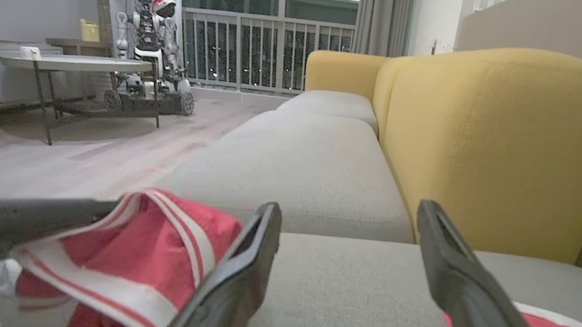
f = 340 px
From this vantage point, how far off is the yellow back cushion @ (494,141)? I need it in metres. 0.535 m
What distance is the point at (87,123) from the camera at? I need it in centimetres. 270.5 cm
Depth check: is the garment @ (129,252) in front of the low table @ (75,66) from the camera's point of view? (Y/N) Y
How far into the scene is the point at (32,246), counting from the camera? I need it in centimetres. 23.0 cm
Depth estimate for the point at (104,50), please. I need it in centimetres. 321.2 cm
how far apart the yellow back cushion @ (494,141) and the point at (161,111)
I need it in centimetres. 292.2 cm
